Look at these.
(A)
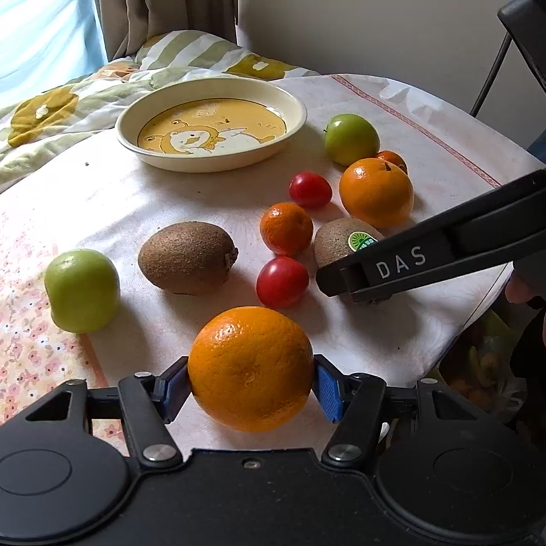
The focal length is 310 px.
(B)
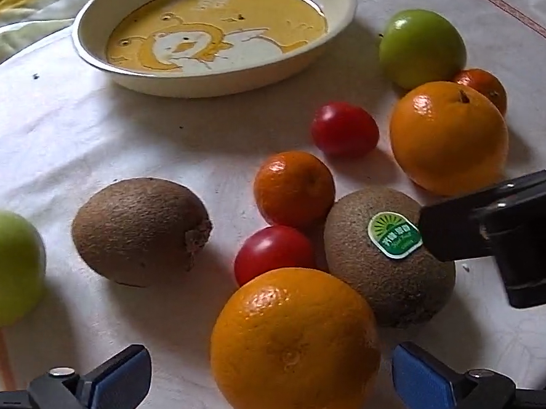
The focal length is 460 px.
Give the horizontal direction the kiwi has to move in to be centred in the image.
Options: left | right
right
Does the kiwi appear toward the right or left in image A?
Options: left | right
left
